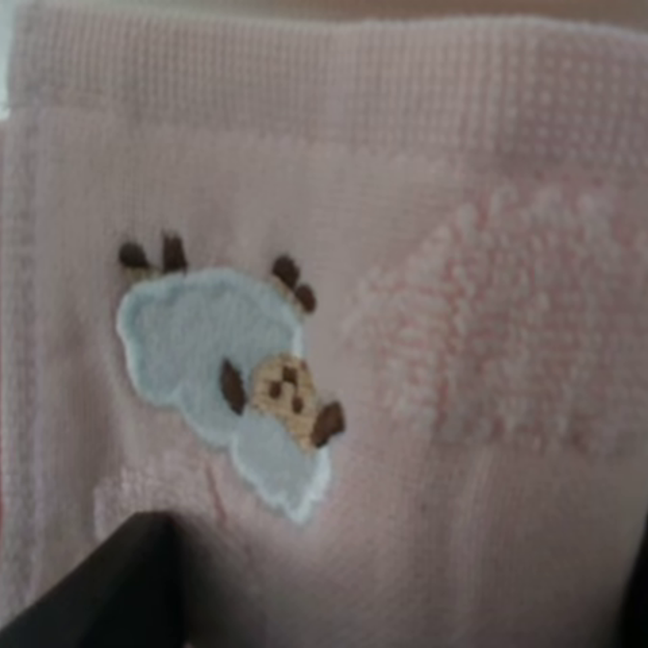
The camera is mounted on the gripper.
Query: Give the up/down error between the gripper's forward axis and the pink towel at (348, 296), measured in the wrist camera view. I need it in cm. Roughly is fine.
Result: up by 4 cm
